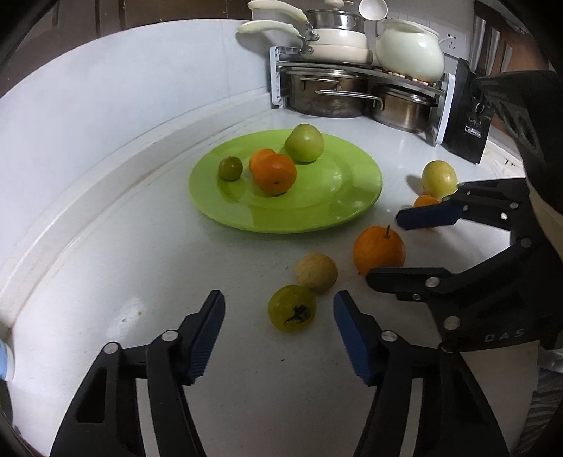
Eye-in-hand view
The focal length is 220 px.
pixel (244, 71) depth = 0.364 m.
the small green fruit at (230, 167)/pixel (341, 256) farther from lens = The small green fruit at (230, 167).
line length the pot rack at (276, 77) to the tan round fruit at (316, 272) = 0.479 m.
the yellow-green fruit at (438, 179) depth = 0.192 m.
more distant: the tan round fruit at (316, 272) or the green apple at (305, 143) = The green apple.
